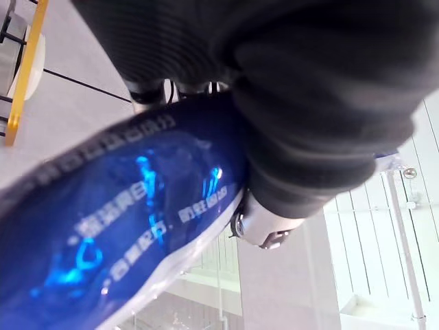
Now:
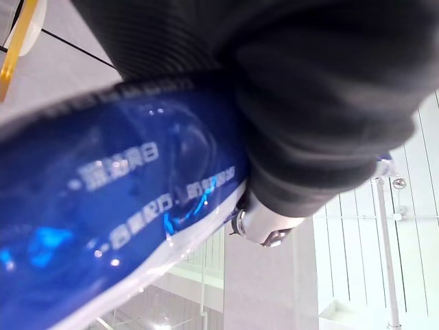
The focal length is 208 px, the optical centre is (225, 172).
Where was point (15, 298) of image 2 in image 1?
out of view
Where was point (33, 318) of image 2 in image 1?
out of view
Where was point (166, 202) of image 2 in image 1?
moved
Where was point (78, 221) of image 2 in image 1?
moved
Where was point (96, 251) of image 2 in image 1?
moved
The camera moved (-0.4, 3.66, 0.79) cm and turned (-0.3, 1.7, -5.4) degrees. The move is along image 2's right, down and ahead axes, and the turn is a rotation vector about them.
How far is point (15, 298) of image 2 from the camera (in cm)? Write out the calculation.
Same point in image 1: out of view, so can't triangulate
Depth ≈ 4.1 cm
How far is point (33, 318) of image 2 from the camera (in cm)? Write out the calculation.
Same point in image 1: out of view, so can't triangulate
Depth ≈ 4.3 cm
